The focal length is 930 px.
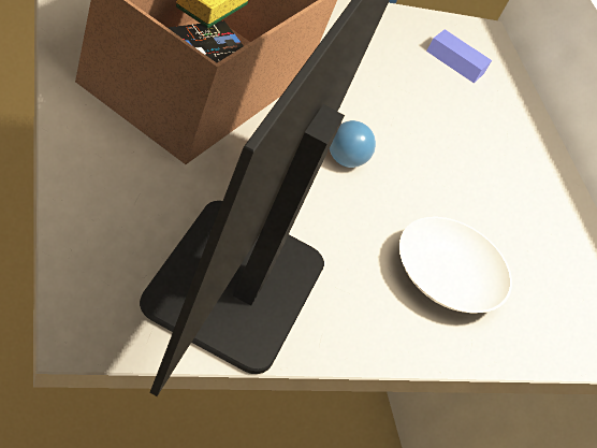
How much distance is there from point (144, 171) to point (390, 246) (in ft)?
1.124

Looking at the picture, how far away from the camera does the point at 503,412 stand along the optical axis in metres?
1.666

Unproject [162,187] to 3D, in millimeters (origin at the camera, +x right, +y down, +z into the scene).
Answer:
(-175, -47, 1200)

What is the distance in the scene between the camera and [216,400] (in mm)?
1940

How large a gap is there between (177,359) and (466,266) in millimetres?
532

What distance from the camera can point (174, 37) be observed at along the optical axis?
1137mm

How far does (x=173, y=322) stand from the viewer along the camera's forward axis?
3.453 feet

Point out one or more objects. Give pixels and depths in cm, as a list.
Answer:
- bowl (455, 264): 127.3 cm
- block (459, 56): 158.1 cm
- ball (353, 144): 129.4 cm

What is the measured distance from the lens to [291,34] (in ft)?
4.174

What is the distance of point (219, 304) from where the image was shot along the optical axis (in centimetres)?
109.1

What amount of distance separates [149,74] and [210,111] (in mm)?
91

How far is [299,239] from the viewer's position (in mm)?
1217

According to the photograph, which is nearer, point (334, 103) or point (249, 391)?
point (334, 103)

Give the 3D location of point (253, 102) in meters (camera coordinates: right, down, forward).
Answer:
(-0.063, -0.171, 1.316)

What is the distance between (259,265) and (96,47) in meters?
0.393

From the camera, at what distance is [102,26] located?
1196 mm
